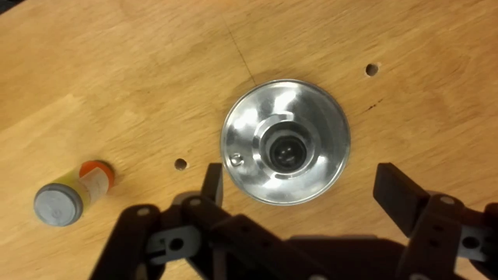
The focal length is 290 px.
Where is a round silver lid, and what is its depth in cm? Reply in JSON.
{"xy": [286, 138], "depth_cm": 18.9}
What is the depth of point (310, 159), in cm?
19.6
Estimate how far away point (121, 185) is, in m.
0.222
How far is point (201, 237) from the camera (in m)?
0.103
